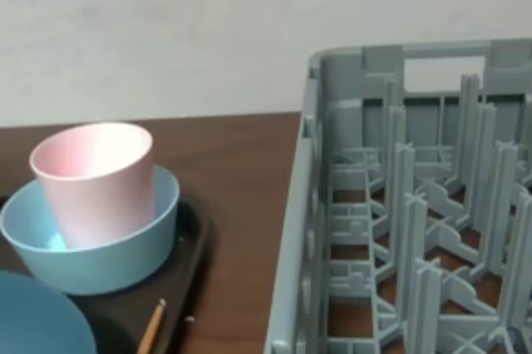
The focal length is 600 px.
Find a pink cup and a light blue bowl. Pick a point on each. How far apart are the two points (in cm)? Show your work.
Pink cup: at (101, 214), depth: about 35.4 cm
Light blue bowl: at (101, 269), depth: about 36.0 cm
Difference across the image: about 3.3 cm
Depth difference = 36.0 - 35.4 = 0.6 cm
Straight-line distance = sqrt(difference across the image^2 + depth difference^2) = sqrt(3.3^2 + 0.6^2) = 3.4 cm
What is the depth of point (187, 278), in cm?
37.9
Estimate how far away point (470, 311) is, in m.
0.321
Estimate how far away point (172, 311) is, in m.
0.355
